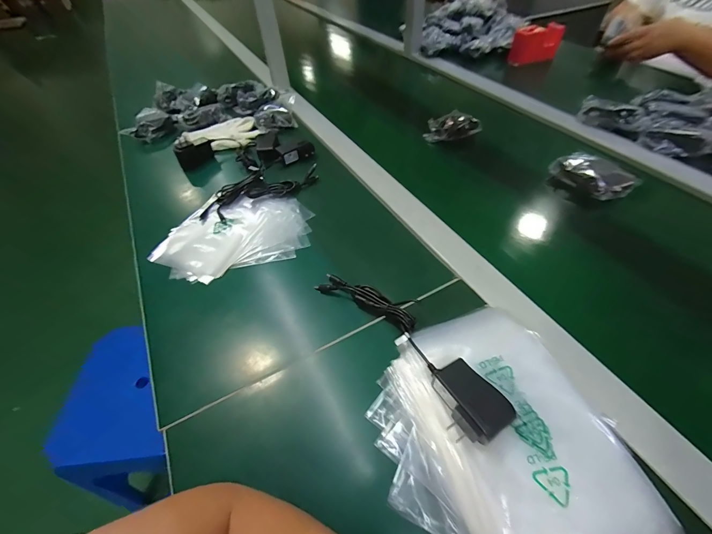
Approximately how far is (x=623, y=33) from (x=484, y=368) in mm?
988

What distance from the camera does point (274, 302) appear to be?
635 mm

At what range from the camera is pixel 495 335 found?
0.377 metres

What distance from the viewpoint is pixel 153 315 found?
46.8cm

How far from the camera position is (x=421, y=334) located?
1.300 ft

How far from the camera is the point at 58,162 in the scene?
715mm

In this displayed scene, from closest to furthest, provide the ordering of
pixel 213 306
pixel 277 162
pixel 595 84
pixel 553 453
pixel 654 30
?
1. pixel 553 453
2. pixel 213 306
3. pixel 277 162
4. pixel 654 30
5. pixel 595 84

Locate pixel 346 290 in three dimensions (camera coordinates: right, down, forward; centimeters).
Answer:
(-1.3, 3.2, 45.4)

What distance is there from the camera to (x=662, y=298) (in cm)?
47.0

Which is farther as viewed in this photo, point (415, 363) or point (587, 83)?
point (587, 83)

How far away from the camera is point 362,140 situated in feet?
3.989

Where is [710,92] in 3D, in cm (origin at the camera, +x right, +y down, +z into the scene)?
(75.6, -37.2, 71.0)

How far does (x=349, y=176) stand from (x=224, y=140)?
0.307m

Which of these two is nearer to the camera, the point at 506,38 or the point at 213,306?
the point at 213,306

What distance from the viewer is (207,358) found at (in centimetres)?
58.3

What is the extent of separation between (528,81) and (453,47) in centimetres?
24.9

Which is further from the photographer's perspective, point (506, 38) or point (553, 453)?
point (506, 38)

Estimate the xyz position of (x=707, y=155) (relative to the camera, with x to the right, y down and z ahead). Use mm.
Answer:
(644, -204, 611)

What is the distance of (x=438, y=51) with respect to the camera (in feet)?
3.277

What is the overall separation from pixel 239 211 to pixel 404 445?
1.507 ft

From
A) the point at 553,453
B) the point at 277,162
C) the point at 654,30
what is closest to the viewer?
the point at 553,453

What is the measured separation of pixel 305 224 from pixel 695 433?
57.6cm

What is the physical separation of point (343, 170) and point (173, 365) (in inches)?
17.64
